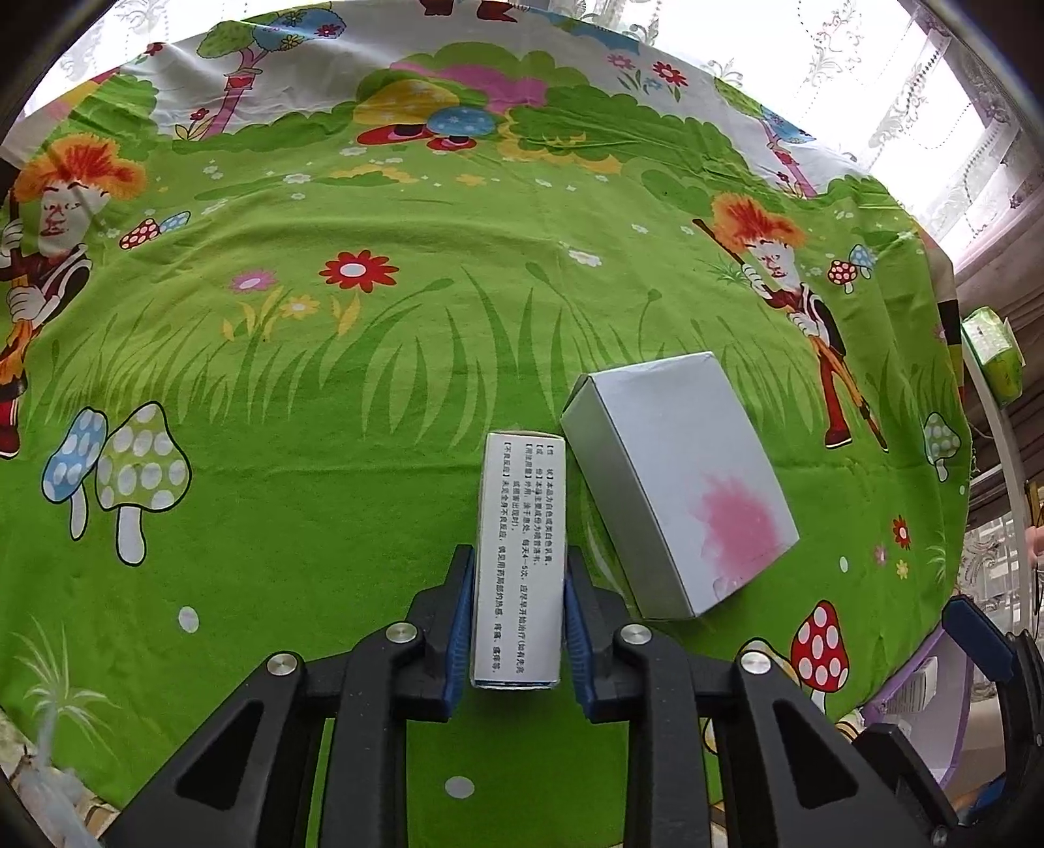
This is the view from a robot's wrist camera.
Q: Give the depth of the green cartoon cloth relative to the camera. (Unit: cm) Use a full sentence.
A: The distance from the camera to the green cartoon cloth comes out to 15 centimeters.
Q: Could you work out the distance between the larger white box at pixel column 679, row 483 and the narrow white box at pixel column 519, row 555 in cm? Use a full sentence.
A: The direct distance between the larger white box at pixel column 679, row 483 and the narrow white box at pixel column 519, row 555 works out to 6 centimeters.
